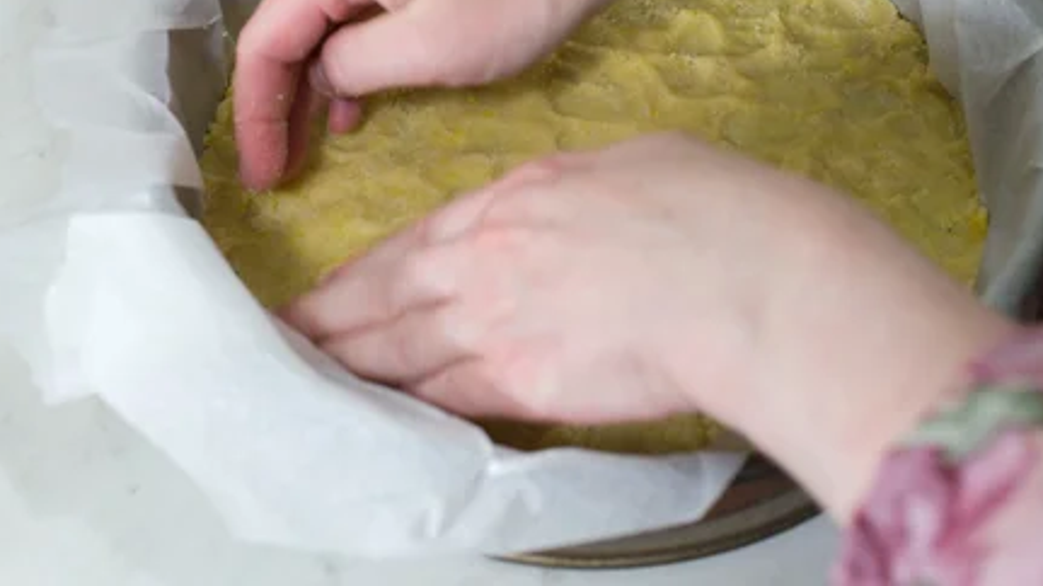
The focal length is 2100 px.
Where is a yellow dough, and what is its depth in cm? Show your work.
Location: (632, 81)
Endpoints: (204, 219), (930, 73)
Apparent span = √((930 - 204)² + (219 - 73)²) = 741 px
True span ≈ 24.4 cm
Distance from the camera = focal length × true span / apparent span = 2100 × 24.4 / 741 = 69.1 cm
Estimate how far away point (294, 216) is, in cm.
66.3
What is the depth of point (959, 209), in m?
0.665
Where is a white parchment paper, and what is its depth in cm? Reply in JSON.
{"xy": [160, 76], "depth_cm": 62.4}
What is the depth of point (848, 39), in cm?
71.7
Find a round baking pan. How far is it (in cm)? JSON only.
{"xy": [761, 480], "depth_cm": 54.8}
